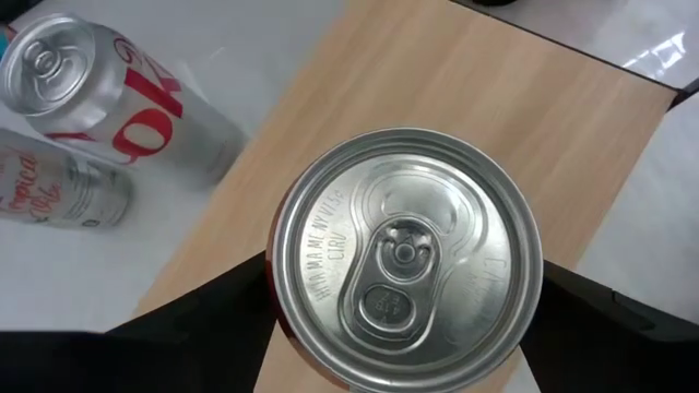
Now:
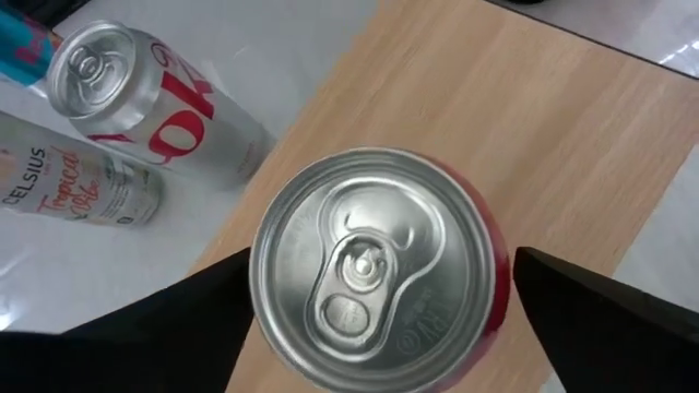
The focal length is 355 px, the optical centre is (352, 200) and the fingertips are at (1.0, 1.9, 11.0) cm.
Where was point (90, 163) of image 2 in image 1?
[50, 163]
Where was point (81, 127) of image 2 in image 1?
[38, 125]
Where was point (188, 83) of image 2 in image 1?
[154, 80]
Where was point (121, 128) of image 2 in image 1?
[82, 126]
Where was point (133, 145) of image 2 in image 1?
[96, 144]
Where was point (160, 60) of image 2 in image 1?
[123, 56]
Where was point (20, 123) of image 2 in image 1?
out of view
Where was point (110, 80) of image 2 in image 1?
[69, 76]
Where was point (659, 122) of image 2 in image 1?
[617, 121]
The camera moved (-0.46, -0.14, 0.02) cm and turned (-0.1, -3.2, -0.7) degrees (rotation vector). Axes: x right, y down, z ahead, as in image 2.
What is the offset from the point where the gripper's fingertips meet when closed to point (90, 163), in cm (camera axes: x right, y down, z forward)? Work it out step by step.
Match in image 1: (50, 163)
Lens distortion: small
With the camera's turn undone = (50, 163) rotated by (0.1, 3.2, 0.7) degrees = (83, 161)
Shift in x = 83 - 90 = -7 px, too small to triangulate
Depth by eye: about 23.5 cm
Right of the camera: about -17.6 cm
Down from the camera: about -2.5 cm
From the fingertips = (right, down, depth) - fingertips = (-17.6, -2.5, 23.5) - (1.0, 1.9, 11.0) = (-18.6, -4.4, 12.5) cm
Between the fingers? no
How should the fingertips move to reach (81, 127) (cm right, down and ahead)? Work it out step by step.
Match in image 1: (38, 125)
Lens distortion: small
With the camera's turn undone = (38, 125) rotated by (0.1, 3.2, 0.7) degrees = (72, 124)
Shift in x = 72 - 81 = -9 px, too small to triangulate
Depth by eye: about 17.7 cm
Right of the camera: about -13.7 cm
Down from the camera: about -3.7 cm
From the fingertips = (right, down, depth) - fingertips = (-13.7, -3.7, 17.7) - (1.0, 1.9, 11.0) = (-14.7, -5.6, 6.7) cm
Between the fingers? no
